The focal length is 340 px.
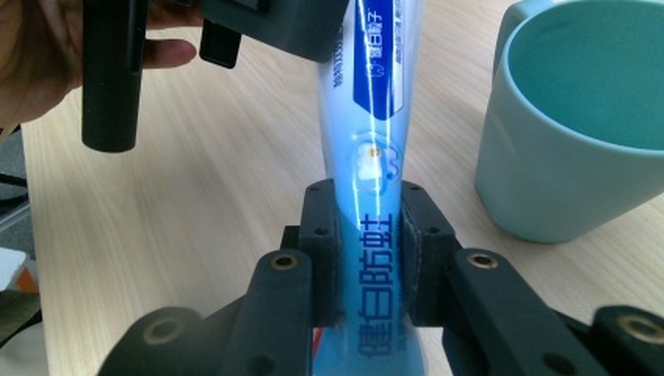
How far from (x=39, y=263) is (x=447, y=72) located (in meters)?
0.346

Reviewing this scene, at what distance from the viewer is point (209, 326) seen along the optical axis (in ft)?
0.192

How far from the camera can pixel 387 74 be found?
8.5 cm

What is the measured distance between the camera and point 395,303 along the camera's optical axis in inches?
3.37

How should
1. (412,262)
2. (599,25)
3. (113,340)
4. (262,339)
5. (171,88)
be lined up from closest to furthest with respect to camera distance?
(262,339) < (412,262) < (599,25) < (113,340) < (171,88)

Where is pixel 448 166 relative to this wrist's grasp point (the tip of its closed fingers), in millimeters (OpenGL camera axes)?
(72, 23, -121)

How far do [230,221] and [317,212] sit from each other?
170 mm

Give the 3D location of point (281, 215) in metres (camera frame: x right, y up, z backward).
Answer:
(-0.034, -0.018, -0.236)

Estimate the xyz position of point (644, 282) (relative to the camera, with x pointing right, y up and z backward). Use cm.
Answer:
(16.6, -5.0, -17.8)

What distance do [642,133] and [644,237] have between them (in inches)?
2.46

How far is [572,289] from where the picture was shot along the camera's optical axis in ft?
0.600

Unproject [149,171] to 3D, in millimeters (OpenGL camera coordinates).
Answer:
(-149, 14, -278)

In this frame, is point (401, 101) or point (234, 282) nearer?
point (401, 101)

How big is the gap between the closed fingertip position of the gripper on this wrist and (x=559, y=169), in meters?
0.087

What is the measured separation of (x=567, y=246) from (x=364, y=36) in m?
0.183

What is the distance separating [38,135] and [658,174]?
45.3 cm

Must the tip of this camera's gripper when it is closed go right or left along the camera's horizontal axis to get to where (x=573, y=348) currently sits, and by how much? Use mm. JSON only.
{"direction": "right", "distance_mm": 25}

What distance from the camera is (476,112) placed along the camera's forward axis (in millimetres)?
253

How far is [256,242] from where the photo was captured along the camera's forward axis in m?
0.229

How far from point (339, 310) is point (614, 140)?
0.627 feet

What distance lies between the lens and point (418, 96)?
0.269m

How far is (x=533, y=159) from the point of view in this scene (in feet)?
0.459

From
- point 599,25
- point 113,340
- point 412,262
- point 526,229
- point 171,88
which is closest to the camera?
point 412,262

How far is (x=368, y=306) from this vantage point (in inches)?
3.37

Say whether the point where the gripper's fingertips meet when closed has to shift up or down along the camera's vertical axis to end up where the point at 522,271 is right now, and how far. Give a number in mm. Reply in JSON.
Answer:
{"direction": "down", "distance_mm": 39}

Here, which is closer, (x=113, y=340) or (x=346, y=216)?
(x=346, y=216)

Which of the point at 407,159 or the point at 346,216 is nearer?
the point at 346,216
